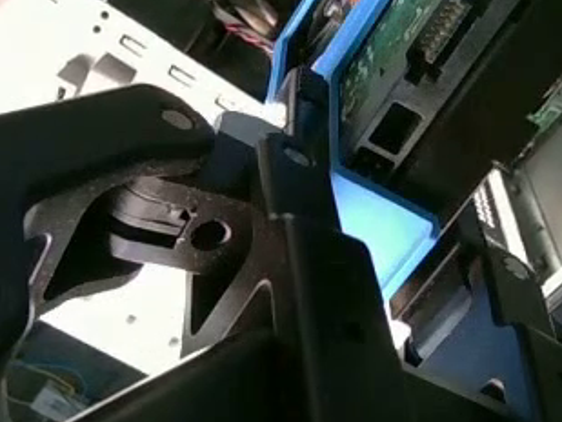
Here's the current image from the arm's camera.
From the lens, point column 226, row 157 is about 5 inches away.
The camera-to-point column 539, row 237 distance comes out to 16 inches.
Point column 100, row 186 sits 4 inches from the camera.
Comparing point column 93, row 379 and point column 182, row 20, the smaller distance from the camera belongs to point column 182, row 20.
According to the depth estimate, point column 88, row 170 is 4 inches from the camera.
